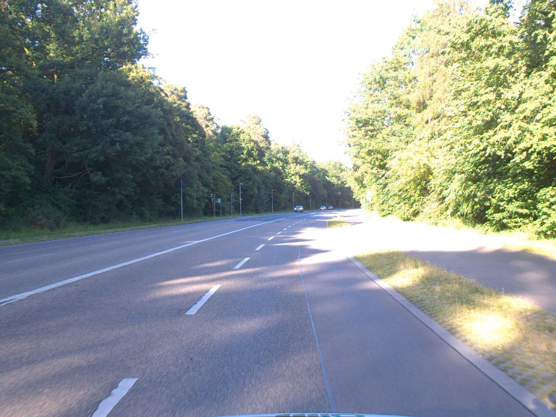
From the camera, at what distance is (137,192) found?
52.3 metres

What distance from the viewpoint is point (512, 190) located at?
22.5 m

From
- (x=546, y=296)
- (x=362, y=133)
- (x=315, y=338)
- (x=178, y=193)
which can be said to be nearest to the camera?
(x=315, y=338)

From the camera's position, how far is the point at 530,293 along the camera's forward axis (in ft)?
31.8

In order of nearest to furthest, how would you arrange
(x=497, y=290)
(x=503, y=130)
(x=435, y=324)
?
(x=435, y=324) → (x=497, y=290) → (x=503, y=130)

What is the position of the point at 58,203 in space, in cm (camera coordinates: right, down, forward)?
(-1500, -32, 3876)

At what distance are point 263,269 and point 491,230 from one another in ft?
53.3

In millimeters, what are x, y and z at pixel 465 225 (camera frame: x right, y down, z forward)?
(10453, 875, 31129)

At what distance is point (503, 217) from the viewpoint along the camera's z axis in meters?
23.3

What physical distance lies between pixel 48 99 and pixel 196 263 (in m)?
24.6

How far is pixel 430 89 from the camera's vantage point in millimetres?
49129

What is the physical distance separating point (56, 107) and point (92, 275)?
31.0 metres

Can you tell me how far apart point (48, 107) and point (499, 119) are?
3148cm

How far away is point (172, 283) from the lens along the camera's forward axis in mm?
11081

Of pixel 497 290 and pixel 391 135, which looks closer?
pixel 497 290

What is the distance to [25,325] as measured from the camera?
7333mm

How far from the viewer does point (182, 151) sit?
184 feet

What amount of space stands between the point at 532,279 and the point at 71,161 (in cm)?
3203

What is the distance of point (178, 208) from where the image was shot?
64.2 metres

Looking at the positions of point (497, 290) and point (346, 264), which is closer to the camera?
point (497, 290)

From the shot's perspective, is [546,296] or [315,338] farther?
[546,296]

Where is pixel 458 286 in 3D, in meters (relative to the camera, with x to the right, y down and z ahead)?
(3.39, 1.39, 10.48)

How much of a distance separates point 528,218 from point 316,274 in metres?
14.3
